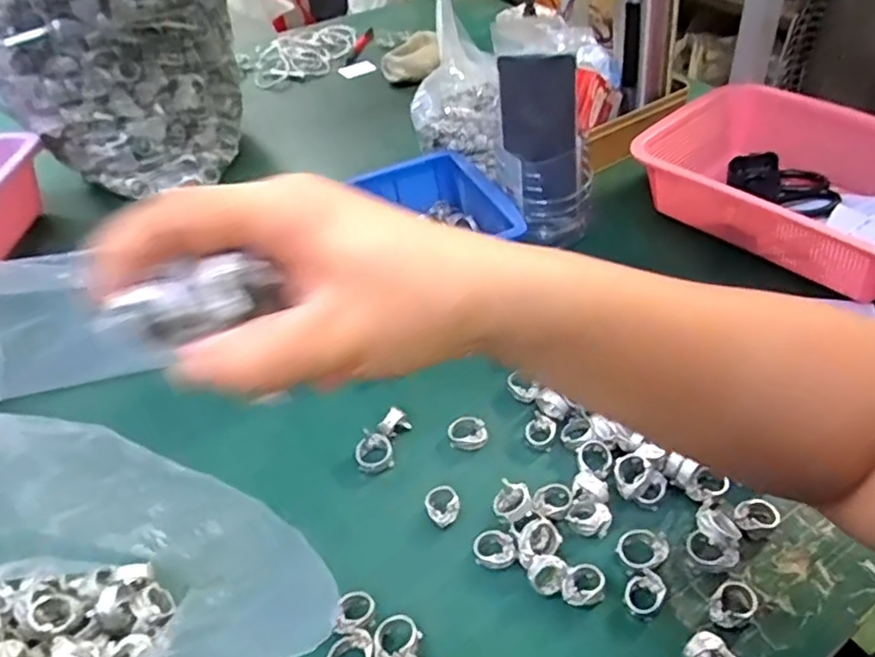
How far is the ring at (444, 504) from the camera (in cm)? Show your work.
Edges: (441, 485), (441, 529)
Real size ~ 3.1 cm
Apparent size = 529 - 485 = 44 px
Focal length ~ 650 px
Depth = focal length * real size / apparent size = 650 * 3.1 / 44 = 45.8 cm
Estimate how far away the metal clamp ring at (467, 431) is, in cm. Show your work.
Edges: (446, 434), (488, 434)
Real size ~ 3.3 cm
Apparent size = 488 - 446 = 42 px
Depth = focal length * real size / apparent size = 650 * 3.3 / 42 = 51.1 cm
